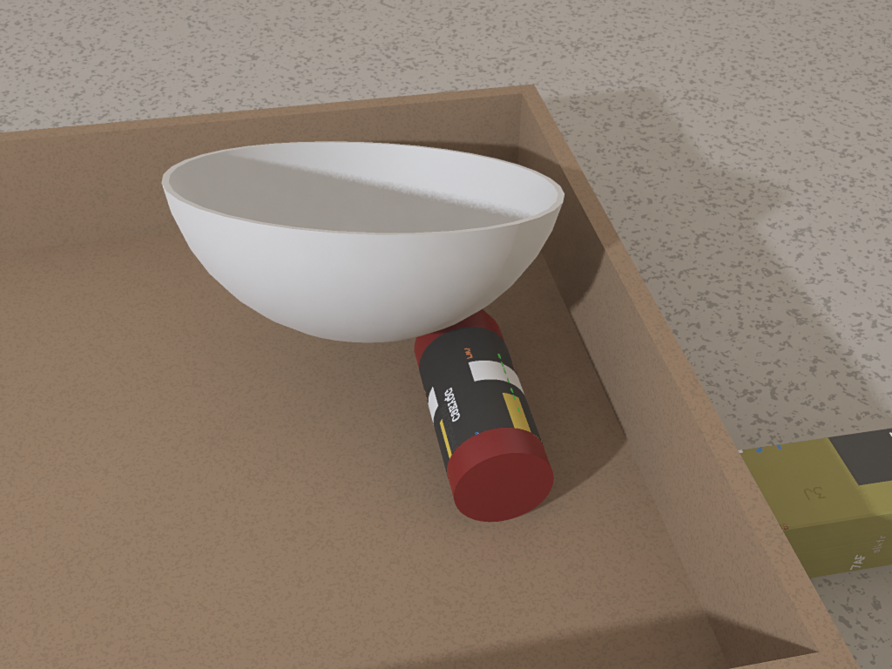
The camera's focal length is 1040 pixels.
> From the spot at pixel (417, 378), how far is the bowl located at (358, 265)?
14.3 cm
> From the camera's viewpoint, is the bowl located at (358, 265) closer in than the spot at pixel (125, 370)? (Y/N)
Y
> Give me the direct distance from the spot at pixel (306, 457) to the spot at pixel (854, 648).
25.3 cm
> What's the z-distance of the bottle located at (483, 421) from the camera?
45.3 cm
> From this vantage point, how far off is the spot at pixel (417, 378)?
53.7 cm
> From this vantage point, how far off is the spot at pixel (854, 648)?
42.4 cm
